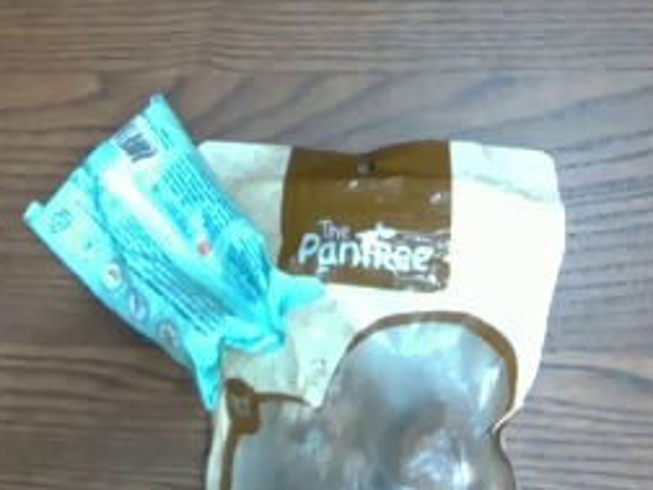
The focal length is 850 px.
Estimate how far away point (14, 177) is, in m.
0.384
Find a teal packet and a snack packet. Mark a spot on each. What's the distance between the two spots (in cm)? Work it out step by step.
Teal packet: at (141, 226), depth: about 33.5 cm
Snack packet: at (361, 475), depth: about 31.6 cm
Difference in the image plane: about 12.5 cm
Depth difference = 33.5 - 31.6 = 1.9 cm
Straight-line distance = sqrt(difference in the image plane^2 + depth difference^2) = sqrt(12.5^2 + 1.9^2) = 12.6 cm
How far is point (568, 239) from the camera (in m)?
0.356
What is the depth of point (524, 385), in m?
0.334
